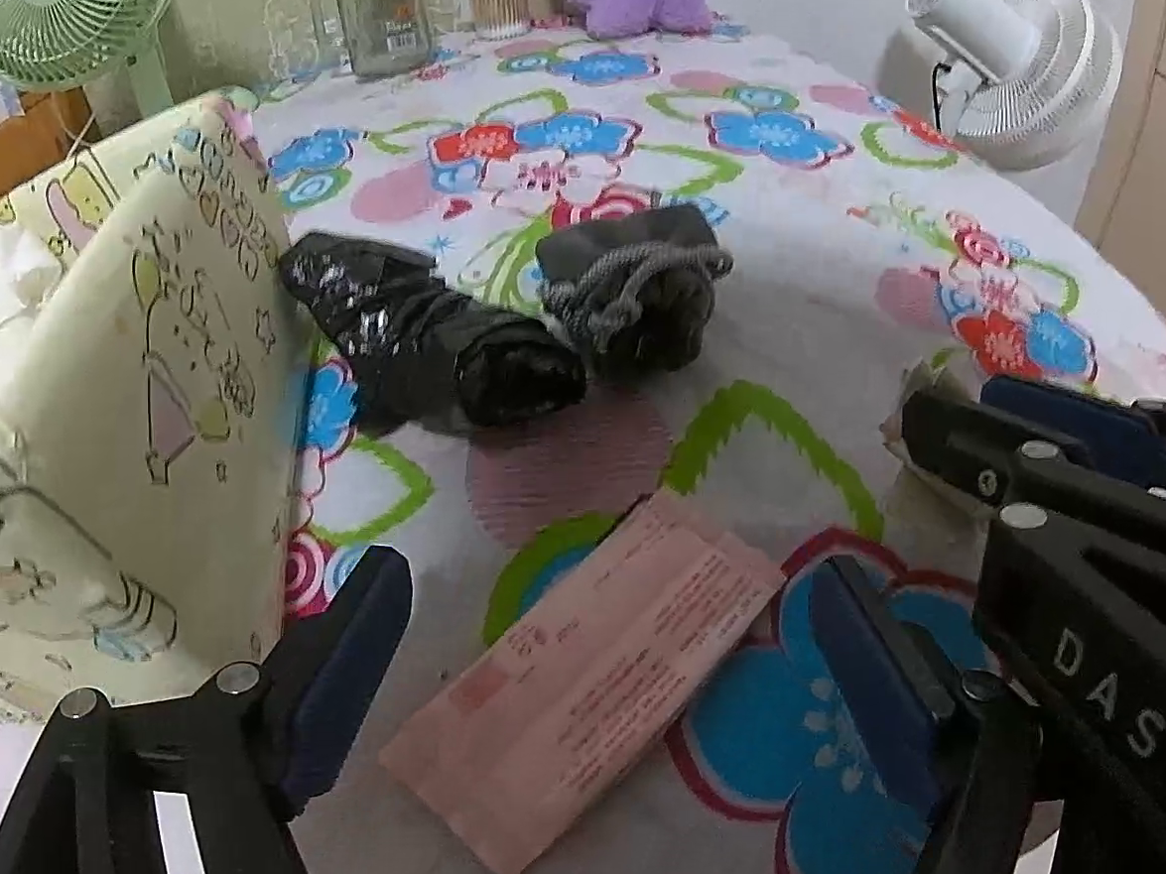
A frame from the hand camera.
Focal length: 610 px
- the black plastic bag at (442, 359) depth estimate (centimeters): 15.1
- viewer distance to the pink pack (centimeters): 11.8
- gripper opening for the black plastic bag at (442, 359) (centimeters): 5.0
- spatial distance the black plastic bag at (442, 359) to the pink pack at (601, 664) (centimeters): 8.3
